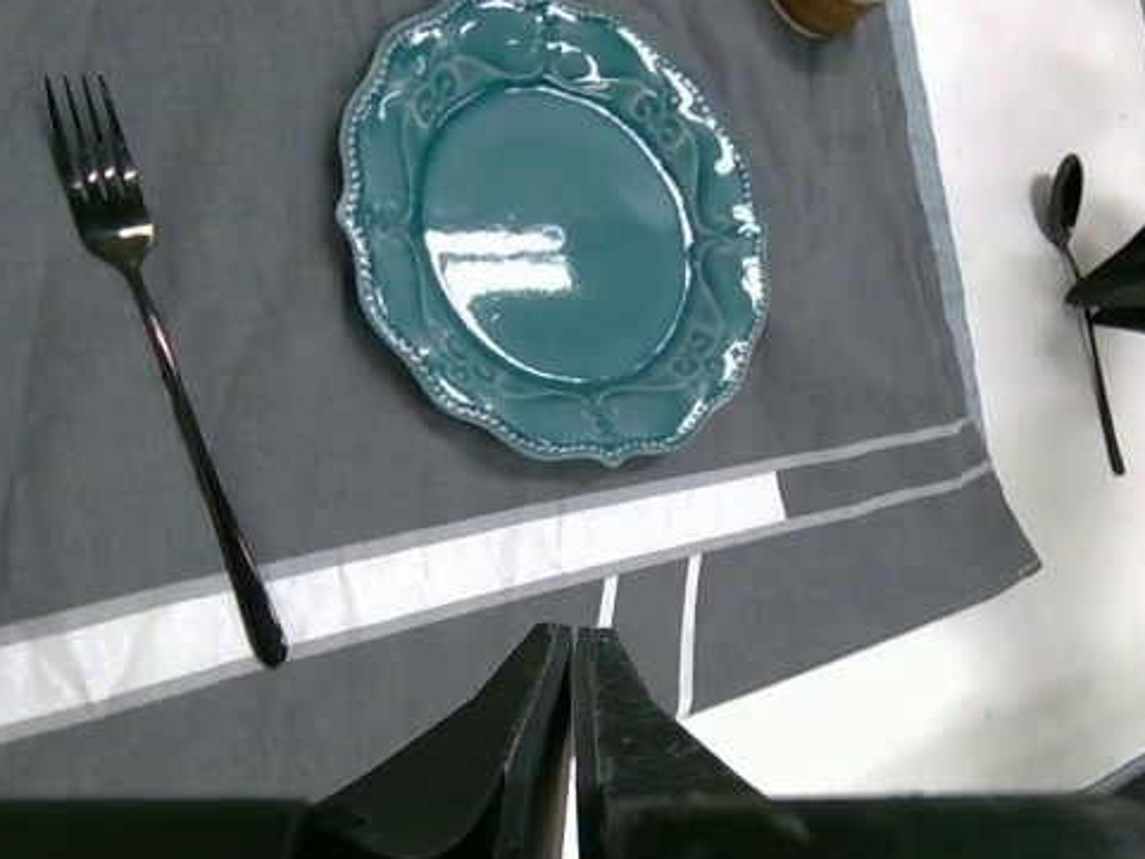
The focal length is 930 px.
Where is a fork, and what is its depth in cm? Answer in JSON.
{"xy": [101, 177], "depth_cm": 31.8}
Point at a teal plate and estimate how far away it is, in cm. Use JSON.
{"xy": [548, 217], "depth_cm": 40.7}
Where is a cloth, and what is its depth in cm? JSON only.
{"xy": [36, 588], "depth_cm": 30.5}
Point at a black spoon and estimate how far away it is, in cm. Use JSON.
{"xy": [1062, 212], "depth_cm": 59.7}
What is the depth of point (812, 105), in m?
0.491
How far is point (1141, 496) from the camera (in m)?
0.639
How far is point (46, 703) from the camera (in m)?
0.305
